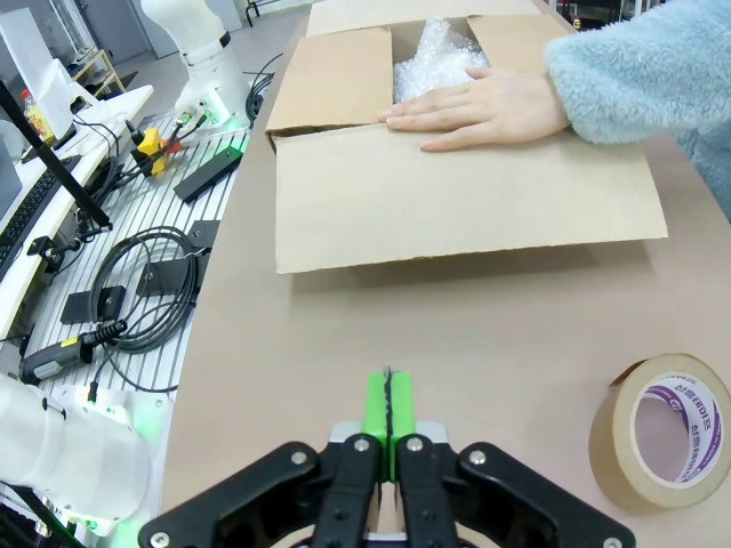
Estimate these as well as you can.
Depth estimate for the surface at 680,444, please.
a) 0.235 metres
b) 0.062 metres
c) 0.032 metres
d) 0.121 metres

a) 0.235 metres

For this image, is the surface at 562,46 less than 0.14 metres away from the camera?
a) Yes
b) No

b) No

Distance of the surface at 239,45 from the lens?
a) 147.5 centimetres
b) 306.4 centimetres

b) 306.4 centimetres

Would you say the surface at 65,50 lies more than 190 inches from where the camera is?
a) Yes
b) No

b) No

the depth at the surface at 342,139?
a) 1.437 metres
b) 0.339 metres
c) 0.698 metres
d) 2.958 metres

b) 0.339 metres

